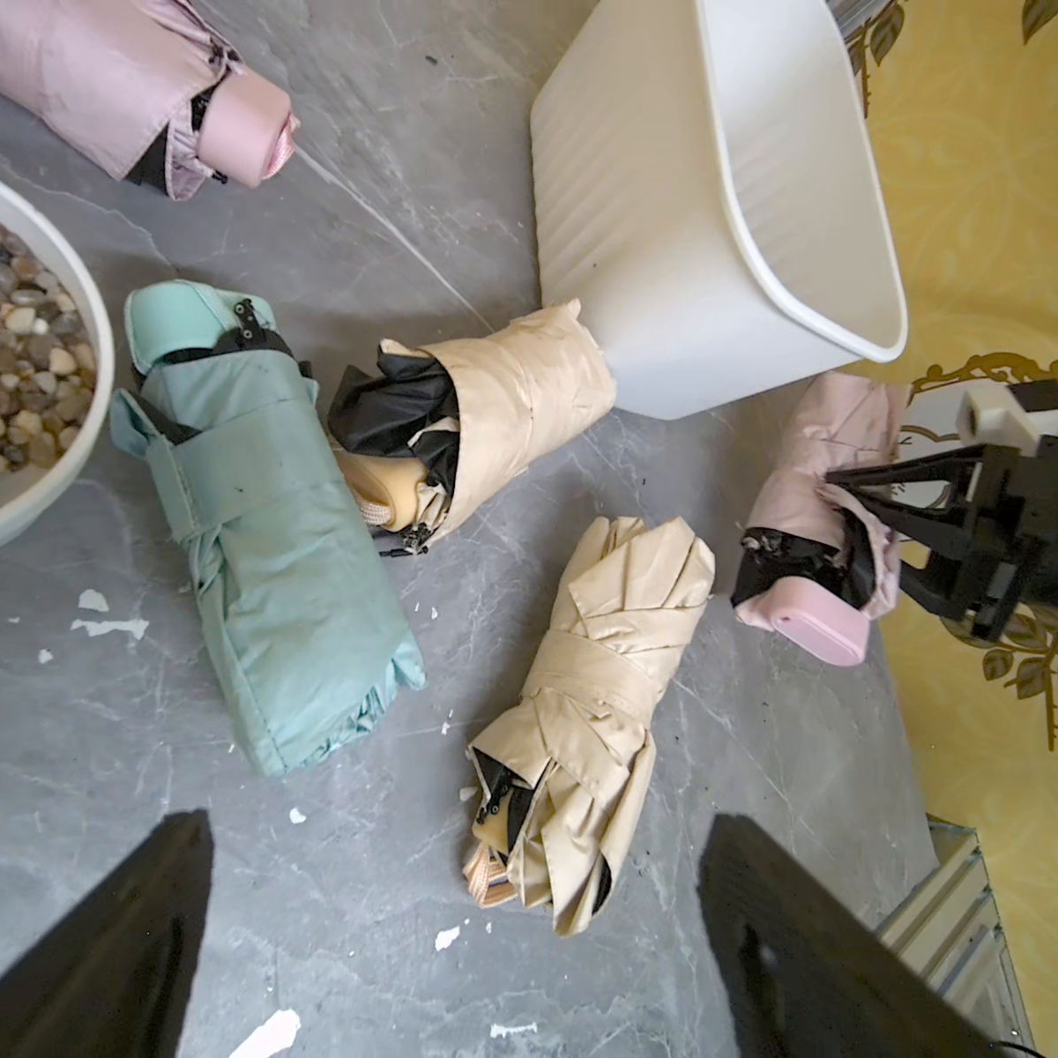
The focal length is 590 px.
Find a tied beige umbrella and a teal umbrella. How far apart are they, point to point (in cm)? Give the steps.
Tied beige umbrella: at (565, 758), depth: about 24.9 cm
Teal umbrella: at (307, 629), depth: about 19.7 cm
Gap across the image: about 11.4 cm
Depth gap = 24.9 - 19.7 = 5.2 cm
Straight-line distance = sqrt(gap across the image^2 + depth gap^2) = sqrt(11.4^2 + 5.2^2) = 12.5 cm
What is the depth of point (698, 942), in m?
0.332
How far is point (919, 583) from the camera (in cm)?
34.7
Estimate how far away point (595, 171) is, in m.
0.323
